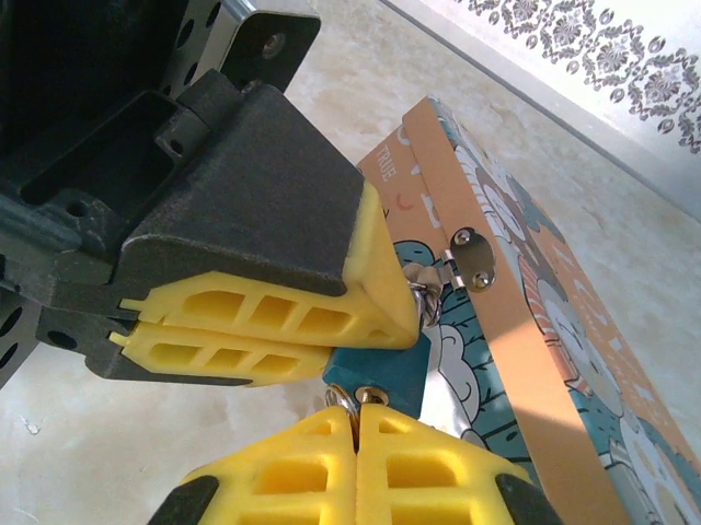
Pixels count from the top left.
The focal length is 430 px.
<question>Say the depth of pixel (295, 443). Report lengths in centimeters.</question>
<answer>7.3</answer>
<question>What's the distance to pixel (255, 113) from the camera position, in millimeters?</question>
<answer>93</answer>
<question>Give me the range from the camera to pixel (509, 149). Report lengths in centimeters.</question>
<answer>42.0</answer>
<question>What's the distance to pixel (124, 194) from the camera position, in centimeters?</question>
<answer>7.4</answer>
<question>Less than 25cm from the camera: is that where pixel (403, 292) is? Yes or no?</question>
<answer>yes</answer>
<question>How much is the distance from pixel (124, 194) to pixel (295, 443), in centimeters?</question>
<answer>5.2</answer>
